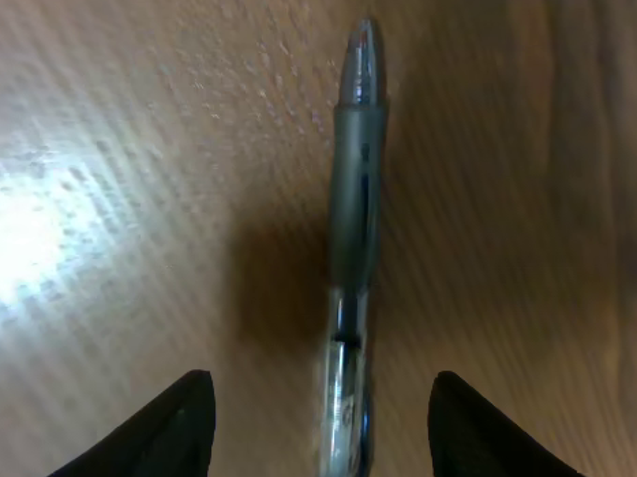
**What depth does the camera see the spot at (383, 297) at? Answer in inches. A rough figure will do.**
5 in

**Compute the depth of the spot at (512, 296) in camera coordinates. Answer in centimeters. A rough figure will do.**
12 cm

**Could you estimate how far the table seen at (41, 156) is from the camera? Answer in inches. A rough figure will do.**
4 in

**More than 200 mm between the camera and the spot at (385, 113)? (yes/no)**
No

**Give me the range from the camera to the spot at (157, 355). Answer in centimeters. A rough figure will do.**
11 cm

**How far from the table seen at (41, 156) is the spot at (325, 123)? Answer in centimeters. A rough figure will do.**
6 cm

